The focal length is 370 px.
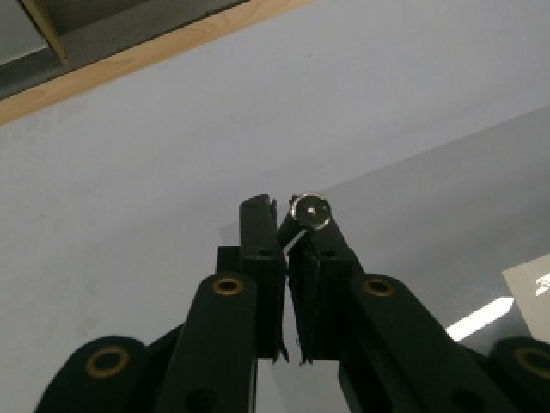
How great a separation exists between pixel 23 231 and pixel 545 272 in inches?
12.15

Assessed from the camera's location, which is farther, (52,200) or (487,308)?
(52,200)

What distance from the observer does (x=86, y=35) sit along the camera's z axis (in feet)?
4.114

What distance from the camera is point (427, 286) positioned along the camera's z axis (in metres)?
0.208

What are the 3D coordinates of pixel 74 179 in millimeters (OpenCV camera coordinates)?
(-138, -18, 246)

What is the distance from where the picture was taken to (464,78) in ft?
0.916

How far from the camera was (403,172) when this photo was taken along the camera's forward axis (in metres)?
0.242

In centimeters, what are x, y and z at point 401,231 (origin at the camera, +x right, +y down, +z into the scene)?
(7.3, 1.4, 22.4)

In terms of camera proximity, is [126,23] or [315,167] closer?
[315,167]

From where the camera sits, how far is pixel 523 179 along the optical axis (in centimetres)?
23.8

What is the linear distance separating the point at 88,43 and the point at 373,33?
4.106 feet

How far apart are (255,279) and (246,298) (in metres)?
0.011

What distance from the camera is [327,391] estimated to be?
0.601ft

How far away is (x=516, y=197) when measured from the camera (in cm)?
23.3

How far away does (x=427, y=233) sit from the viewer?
223 millimetres

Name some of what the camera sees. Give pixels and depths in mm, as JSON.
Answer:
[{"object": "small round metal stud", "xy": [311, 210], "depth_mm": 93}]

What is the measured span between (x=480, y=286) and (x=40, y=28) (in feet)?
4.417

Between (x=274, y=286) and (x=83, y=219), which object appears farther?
(x=83, y=219)
